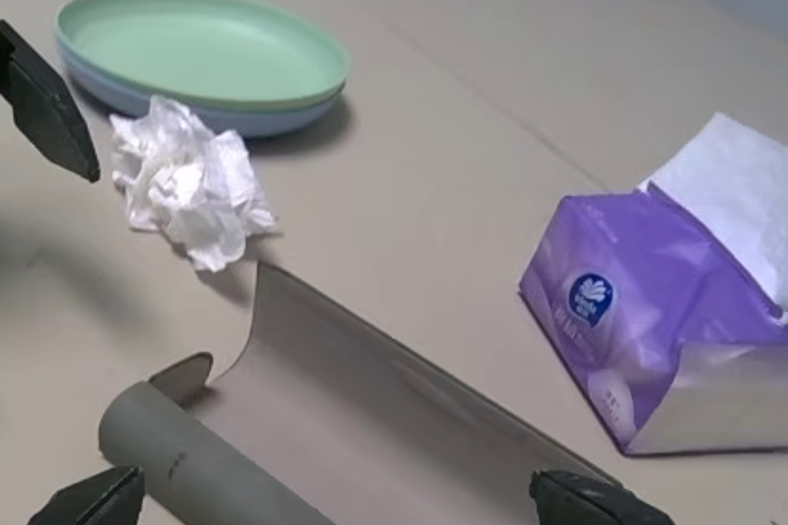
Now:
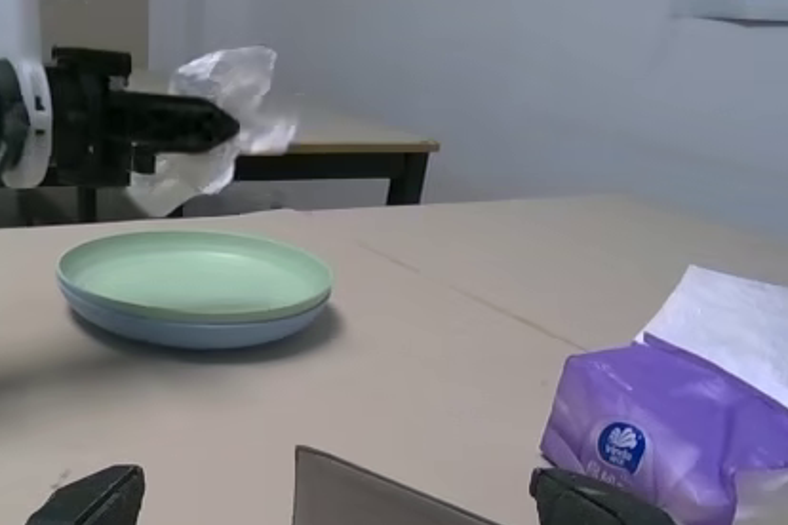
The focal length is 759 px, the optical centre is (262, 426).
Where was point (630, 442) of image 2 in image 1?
[599, 295]
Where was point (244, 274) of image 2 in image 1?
[260, 53]
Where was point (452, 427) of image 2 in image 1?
[437, 252]
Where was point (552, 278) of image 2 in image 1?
[595, 96]
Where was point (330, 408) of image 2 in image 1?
[319, 216]
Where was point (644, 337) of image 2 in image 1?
[648, 186]
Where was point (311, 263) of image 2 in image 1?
[328, 47]
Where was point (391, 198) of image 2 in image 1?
out of view
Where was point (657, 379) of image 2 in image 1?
[645, 234]
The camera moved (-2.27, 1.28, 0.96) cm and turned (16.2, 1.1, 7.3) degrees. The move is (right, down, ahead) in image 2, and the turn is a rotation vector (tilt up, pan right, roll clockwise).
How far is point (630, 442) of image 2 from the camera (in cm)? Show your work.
Same point in image 1: (599, 295)
Lens distortion: small
With the camera's turn undone = (599, 295) rotated by (-16.2, -1.1, -7.3) degrees = (571, 471)
Parallax in x = 571 − 630 = -59 px
Pixels from centre = 571 − 262 = 309 px
Depth = (focal length × move right − pixels from centre × move ahead) / parallax = (759 × (-2.27) − 309 × 0.96) / (-59) = (-1722.93 − 296.64) / (-59) = -2019.57 / (-59) = 34.2 cm
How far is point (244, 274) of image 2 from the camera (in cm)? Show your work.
Same point in image 1: (260, 53)
Lens distortion: small
With the camera's turn undone = (260, 53) rotated by (-16.2, -1.1, -7.3) degrees = (216, 296)
Parallax in x = 216 − 244 = -28 px
Pixels from centre = 216 − 262 = -46 px
Depth = (focal length × move right − pixels from centre × move ahead) / parallax = (759 × (-2.27) − (-46) × 0.96) / (-28) = (-1722.93 − (-44.16)) / (-28) = -1678.77 / (-28) = 60.0 cm
